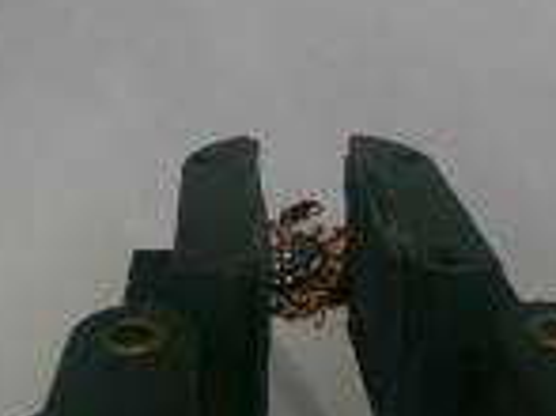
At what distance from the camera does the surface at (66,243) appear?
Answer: 5.6 inches
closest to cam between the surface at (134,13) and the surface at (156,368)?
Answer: The surface at (156,368)
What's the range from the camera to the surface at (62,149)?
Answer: 6.0 inches
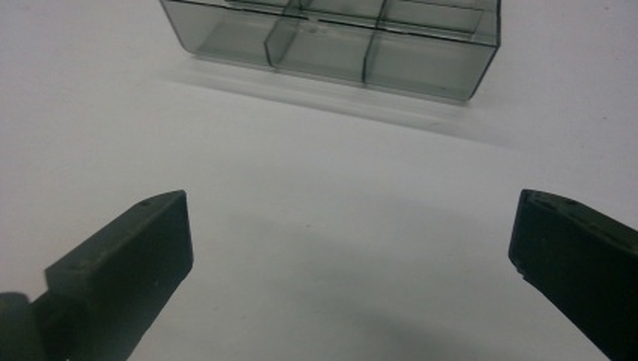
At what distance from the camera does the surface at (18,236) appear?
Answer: 6.4 inches
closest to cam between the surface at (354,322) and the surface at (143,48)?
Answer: The surface at (354,322)
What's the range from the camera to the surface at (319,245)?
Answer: 6.0 inches
